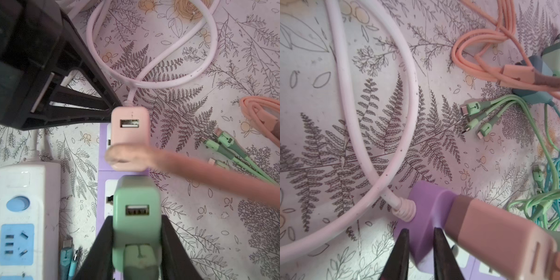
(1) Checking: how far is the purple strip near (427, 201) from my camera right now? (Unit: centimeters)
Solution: 10.0 cm
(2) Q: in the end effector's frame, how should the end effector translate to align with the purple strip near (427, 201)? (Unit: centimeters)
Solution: 0.5 cm right, 1.4 cm up
